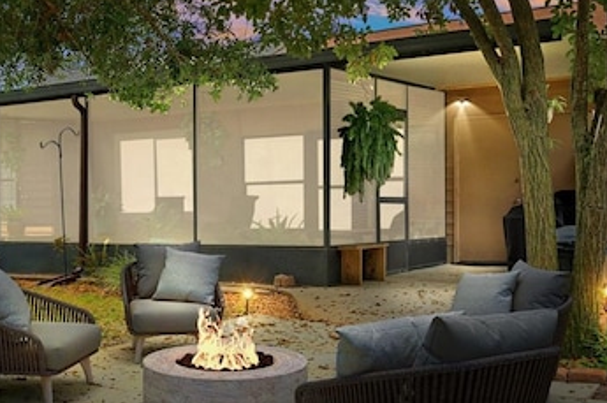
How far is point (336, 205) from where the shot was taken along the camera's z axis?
394 inches

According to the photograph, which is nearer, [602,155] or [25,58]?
[602,155]

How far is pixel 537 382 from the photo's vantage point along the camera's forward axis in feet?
9.74

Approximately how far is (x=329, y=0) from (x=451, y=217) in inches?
293

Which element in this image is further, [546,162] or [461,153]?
[461,153]

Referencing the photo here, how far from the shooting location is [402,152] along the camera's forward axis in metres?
11.3

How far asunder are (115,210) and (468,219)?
5911 millimetres

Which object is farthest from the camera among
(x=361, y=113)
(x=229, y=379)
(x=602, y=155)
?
(x=361, y=113)

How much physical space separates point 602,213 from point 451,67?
17.3ft

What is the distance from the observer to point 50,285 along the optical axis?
34.1ft

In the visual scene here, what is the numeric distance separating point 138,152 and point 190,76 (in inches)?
165

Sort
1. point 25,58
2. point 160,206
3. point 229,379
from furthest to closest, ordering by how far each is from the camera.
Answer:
point 160,206
point 25,58
point 229,379

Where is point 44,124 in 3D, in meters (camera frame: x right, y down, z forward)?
(-4.29, -1.28, 12.35)

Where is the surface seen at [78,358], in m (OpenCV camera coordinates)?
(-1.45, 1.01, 4.74)

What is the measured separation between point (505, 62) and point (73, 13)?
3.43 metres

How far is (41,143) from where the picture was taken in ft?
40.6

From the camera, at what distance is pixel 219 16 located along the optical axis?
691cm

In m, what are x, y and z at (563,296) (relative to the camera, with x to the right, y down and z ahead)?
(1.46, 0.54, 4.24)

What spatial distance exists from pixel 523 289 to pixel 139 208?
25.9ft

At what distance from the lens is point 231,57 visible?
24.6 ft

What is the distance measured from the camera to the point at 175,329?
5812mm

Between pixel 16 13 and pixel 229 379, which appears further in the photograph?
pixel 16 13

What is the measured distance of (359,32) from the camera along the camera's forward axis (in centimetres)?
702
